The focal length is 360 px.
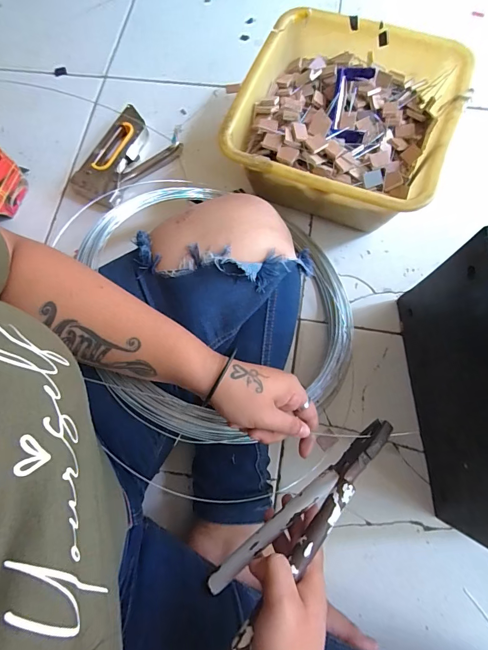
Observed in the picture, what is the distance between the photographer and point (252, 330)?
381mm

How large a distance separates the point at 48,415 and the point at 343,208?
438 mm

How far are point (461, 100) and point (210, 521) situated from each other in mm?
582

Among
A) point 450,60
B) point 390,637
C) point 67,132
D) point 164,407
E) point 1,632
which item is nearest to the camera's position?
point 1,632

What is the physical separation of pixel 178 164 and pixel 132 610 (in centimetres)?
58.5

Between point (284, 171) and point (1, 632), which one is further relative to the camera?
point (284, 171)

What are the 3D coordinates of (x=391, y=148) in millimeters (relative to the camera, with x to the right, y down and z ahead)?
(200, -239, 484)

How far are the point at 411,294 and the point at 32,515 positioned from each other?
1.506 feet

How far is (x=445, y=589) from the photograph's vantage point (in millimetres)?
423

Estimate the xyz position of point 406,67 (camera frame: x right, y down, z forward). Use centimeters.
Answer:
(23.3, -36.8, 50.8)

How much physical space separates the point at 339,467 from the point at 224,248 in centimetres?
23.4

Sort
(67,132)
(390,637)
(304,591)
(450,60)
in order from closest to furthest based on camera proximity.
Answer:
(304,591)
(390,637)
(450,60)
(67,132)

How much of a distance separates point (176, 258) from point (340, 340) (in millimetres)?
235

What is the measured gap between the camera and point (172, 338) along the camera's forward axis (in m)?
0.30

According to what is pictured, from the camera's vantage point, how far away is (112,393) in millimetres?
336

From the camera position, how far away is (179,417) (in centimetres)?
35.2

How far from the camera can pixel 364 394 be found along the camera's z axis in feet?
1.59

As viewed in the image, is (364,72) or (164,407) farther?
(364,72)

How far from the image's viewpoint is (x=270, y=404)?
30.6 centimetres

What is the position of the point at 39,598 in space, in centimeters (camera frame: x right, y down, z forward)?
(-8.4, 11.3, 15.3)

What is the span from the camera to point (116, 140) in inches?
23.29

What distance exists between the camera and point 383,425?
1.129 feet

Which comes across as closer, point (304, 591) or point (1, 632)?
point (1, 632)
